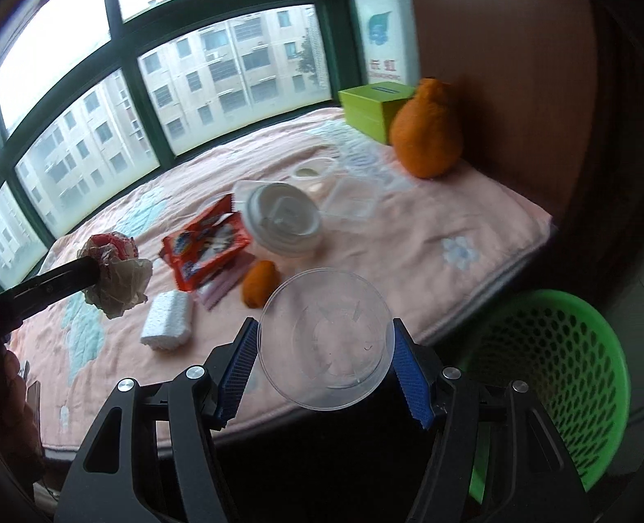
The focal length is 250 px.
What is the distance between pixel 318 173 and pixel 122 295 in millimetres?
335

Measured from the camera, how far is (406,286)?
0.218 metres

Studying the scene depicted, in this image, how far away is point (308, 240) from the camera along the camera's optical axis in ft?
0.836

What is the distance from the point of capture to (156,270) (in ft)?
1.029

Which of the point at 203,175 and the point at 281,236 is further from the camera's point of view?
the point at 203,175

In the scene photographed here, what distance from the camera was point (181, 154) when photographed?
655mm

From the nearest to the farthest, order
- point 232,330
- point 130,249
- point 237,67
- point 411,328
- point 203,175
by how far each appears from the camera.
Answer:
point 130,249, point 411,328, point 232,330, point 203,175, point 237,67

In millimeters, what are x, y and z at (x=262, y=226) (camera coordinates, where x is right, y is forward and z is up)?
(-57, 236, 34)

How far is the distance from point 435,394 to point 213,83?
841mm

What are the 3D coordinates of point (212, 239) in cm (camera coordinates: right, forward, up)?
(-12.6, 27.3, 2.5)

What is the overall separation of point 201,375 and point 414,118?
1.140 ft

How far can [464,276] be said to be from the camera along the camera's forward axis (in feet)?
0.690

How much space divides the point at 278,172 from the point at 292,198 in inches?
7.43

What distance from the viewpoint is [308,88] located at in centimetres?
69.5

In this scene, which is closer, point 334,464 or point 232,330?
point 232,330

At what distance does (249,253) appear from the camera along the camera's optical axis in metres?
0.275

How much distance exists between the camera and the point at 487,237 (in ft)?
0.767

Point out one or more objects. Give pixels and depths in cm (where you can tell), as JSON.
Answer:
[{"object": "pink blanket", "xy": [464, 223], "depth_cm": 25.5}, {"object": "green mesh basket", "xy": [567, 362]}, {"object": "white foam block", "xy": [168, 324], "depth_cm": 20.9}, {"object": "orange ovaltine wrapper", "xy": [207, 244], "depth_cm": 27.0}, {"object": "clear plastic cup", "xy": [325, 342]}, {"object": "white cup lid", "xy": [282, 219], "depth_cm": 24.3}]
